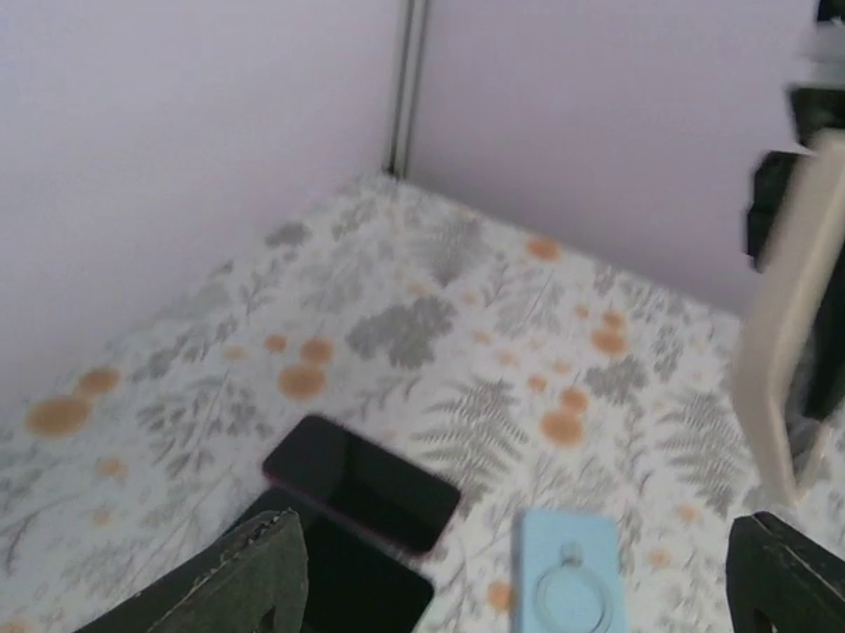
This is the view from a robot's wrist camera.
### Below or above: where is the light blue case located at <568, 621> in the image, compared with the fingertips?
Below.

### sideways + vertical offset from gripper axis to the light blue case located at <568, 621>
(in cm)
Right 4 centimetres; down 29 centimetres.

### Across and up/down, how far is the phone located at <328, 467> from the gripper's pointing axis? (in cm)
Left 14 centimetres; down 23 centimetres.

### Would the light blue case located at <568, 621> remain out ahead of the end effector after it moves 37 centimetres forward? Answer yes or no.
No.

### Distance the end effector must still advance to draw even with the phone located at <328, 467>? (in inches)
12 inches.

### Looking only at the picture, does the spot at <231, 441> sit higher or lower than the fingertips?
Higher.

